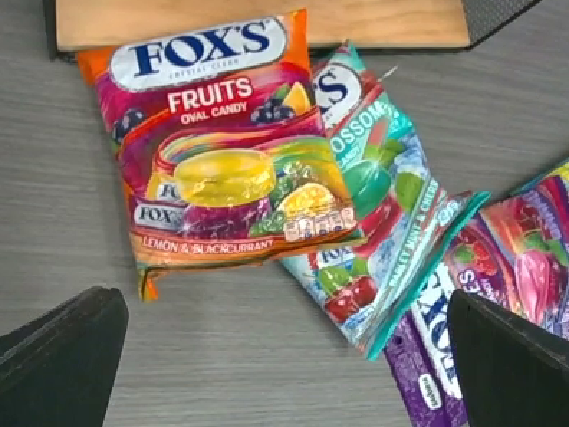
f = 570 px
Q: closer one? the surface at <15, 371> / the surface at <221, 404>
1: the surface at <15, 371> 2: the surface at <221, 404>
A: 1: the surface at <15, 371>
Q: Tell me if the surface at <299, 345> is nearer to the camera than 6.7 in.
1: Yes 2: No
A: 2: No
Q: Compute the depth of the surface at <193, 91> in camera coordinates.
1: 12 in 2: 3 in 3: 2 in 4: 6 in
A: 1: 12 in
